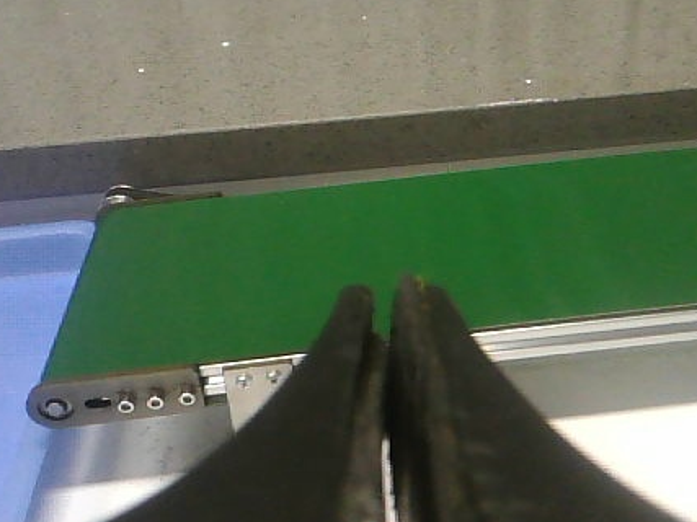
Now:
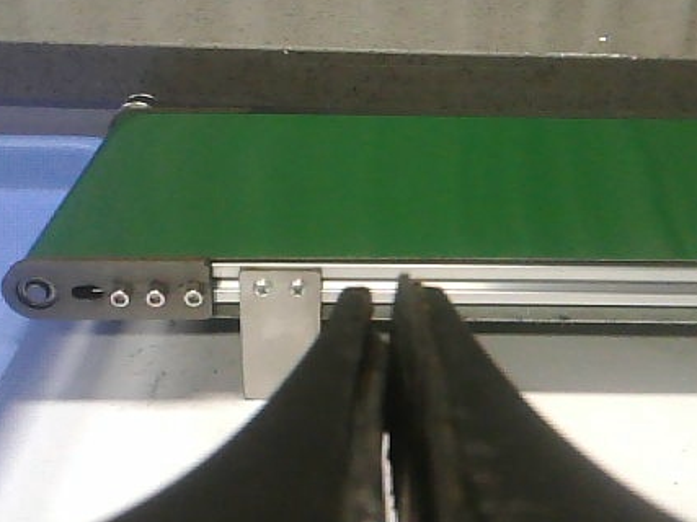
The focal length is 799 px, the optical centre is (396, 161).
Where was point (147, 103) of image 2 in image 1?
[126, 195]
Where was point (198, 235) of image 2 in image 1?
[185, 339]
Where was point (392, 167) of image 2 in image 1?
[347, 242]
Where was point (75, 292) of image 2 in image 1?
[88, 404]
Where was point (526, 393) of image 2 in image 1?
hidden
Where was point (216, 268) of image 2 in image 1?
[203, 370]
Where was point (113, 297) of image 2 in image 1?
[120, 406]
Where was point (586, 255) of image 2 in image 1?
[513, 318]
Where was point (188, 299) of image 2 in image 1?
[183, 400]
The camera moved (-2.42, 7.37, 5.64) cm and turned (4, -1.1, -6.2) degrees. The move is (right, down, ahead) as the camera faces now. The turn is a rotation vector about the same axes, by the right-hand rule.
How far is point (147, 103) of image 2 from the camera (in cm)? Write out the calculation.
Same point in image 1: (126, 195)
Lens distortion: small
With the camera's turn undone = (126, 195) rotated by (-4, 1.1, 6.2) degrees = (137, 222)
Shift in y = 222 - 103 = 119 px
Pixels from centre = 222 - 161 = 61 px
Depth = (focal length * move down - pixels from centre * move ahead) / shift = (799 * 7.37 - 61 * 5.64) / 119 = (5888.63 - 344.04) / 119 = 5544.59 / 119 = 46.6 cm
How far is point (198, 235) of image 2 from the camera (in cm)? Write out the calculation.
Same point in image 1: (185, 339)
Lens distortion: small
With the camera's turn undone = (185, 339) rotated by (-4, 1.1, 6.2) degrees = (177, 374)
Shift in y = 374 - 235 = 139 px
Pixels from centre = 374 - 161 = 213 px
Depth = (focal length * move down - pixels from centre * move ahead) / shift = (799 * 7.37 - 213 * 5.64) / 139 = (5888.63 - 1201.32) / 139 = 4687.31 / 139 = 33.7 cm
